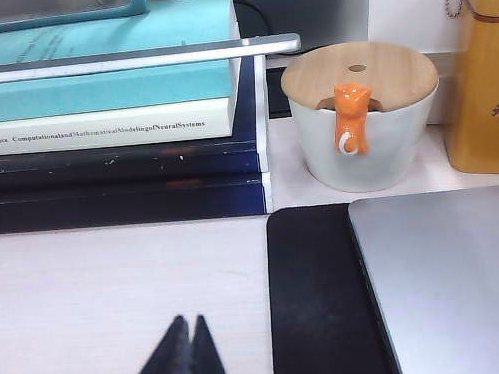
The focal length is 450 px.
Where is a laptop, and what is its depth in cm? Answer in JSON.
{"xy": [462, 279], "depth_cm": 23.7}
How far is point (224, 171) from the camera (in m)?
0.32
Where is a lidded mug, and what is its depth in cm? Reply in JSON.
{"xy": [360, 114], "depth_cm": 27.2}
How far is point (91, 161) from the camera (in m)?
0.33
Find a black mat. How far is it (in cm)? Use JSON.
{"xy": [316, 298], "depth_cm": 26.0}
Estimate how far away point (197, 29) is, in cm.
37.5
